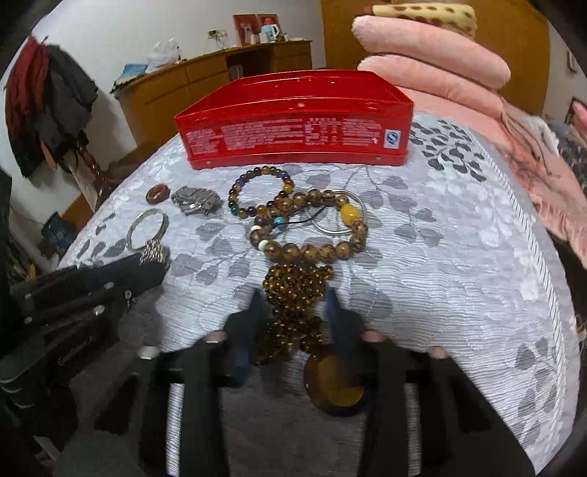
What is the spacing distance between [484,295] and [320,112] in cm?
19.4

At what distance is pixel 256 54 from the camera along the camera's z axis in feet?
5.330

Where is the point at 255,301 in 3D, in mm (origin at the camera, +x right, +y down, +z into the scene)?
(-19, 29, 105)

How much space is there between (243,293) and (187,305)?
39mm

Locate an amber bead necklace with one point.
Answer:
[296, 283]

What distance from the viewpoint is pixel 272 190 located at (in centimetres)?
19.3

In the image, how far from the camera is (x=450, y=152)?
222 mm

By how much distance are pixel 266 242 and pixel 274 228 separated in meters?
0.017

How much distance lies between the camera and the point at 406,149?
7.51 inches

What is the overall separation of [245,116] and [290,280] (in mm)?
154

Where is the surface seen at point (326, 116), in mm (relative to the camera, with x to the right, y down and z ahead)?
(28, -109, 176)

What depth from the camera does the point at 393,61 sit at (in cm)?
59.5

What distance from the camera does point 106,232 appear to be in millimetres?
185

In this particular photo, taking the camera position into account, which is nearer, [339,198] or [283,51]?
[339,198]

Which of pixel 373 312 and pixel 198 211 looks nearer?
pixel 373 312

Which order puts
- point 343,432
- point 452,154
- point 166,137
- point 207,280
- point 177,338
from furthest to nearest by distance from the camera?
point 166,137, point 452,154, point 207,280, point 177,338, point 343,432

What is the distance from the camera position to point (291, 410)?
8.7 centimetres

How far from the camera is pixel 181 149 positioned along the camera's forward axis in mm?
285
